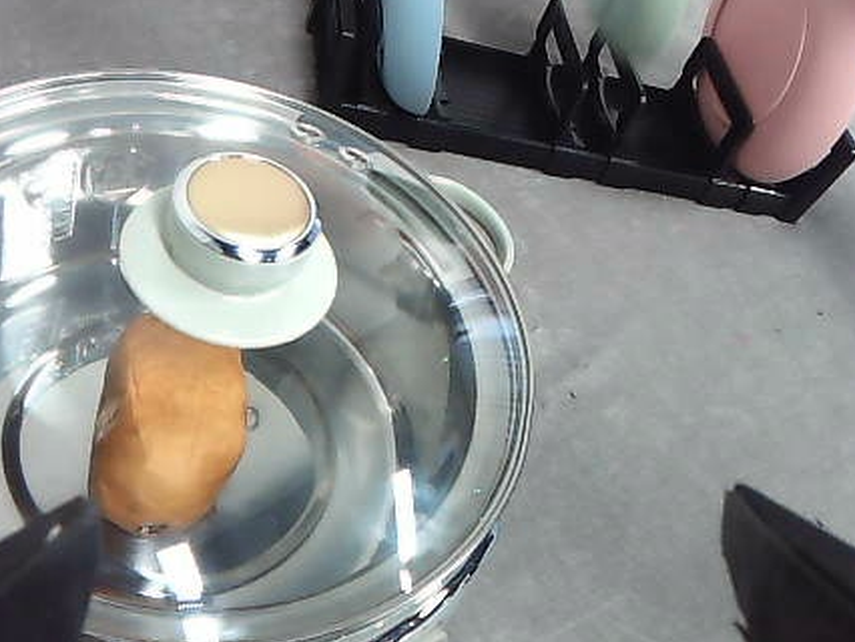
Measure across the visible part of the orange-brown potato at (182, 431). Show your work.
Real size: about 5.6 cm
Opposite edges: (99, 415), (243, 444)
Size in pixels = sqrt((243 - 99)^2 + (444 - 415)^2) = 147 px
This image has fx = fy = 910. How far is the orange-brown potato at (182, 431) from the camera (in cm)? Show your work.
Distance from the camera = focal length * real size / size in pixels = 910 * 5.6 / 147 = 34.7 cm
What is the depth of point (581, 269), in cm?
62.7
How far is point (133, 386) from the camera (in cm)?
33.5
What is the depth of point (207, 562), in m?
0.384
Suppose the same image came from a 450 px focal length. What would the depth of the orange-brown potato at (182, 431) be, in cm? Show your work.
Distance from the camera = focal length * real size / size in pixels = 450 * 5.6 / 147 = 17.1 cm
